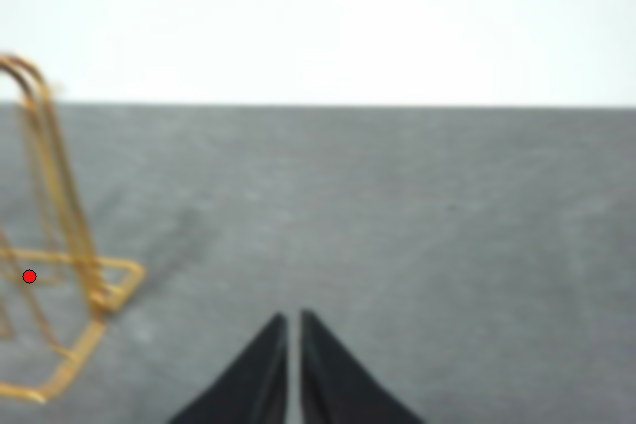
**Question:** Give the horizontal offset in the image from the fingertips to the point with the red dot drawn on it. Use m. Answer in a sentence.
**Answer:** 0.202 metres to the left to line up with the point with the red dot drawn on it.

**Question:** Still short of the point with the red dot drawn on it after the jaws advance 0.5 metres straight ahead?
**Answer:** No.

